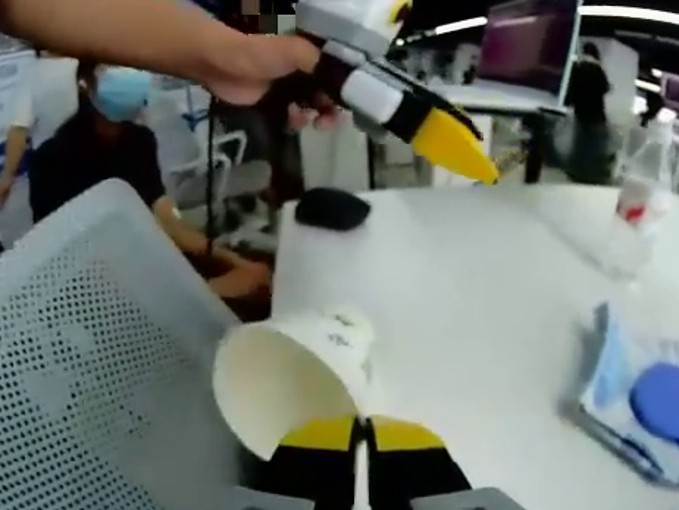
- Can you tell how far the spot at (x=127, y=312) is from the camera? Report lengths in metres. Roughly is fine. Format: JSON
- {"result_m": 0.13}
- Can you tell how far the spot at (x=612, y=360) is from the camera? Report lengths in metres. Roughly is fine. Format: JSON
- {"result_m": 0.15}
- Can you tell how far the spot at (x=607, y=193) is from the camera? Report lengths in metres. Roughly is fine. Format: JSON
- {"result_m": 0.45}
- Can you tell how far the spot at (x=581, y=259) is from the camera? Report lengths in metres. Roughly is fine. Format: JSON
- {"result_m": 0.27}
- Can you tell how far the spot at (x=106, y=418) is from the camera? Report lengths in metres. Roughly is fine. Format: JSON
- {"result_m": 0.10}
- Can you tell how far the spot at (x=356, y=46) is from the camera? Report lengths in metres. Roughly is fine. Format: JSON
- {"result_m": 0.17}
